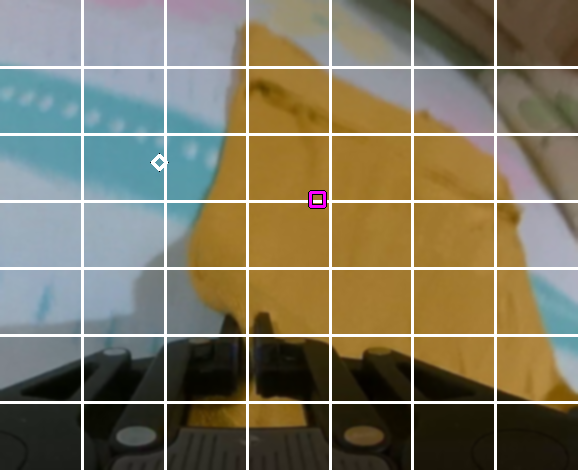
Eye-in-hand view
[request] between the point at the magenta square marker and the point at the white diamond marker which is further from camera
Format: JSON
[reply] {"answer": "point at the magenta square marker"}
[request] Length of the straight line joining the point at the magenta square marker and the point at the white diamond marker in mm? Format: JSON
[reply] {"answer_mm": 117}
